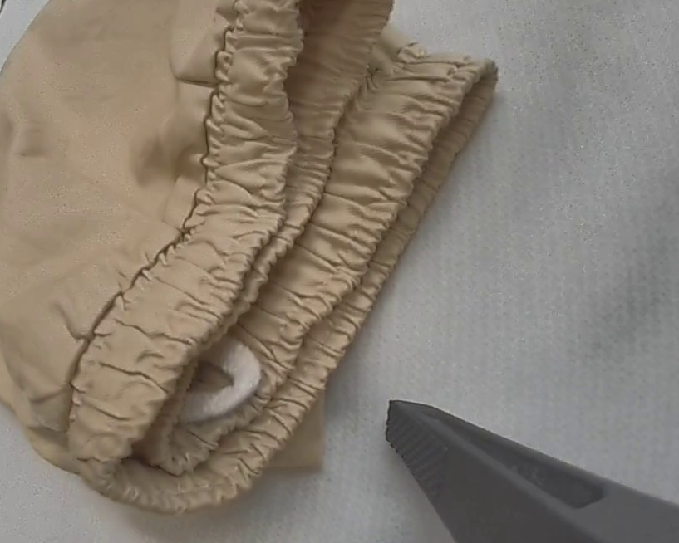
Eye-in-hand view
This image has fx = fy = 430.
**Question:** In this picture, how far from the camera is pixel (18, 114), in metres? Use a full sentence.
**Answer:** The range from the camera to pixel (18, 114) is 0.148 metres.

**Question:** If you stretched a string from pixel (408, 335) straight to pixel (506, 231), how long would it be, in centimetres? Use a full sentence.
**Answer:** The distance from pixel (408, 335) to pixel (506, 231) is 3.8 centimetres.

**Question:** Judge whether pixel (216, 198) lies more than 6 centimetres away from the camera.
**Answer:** Yes.

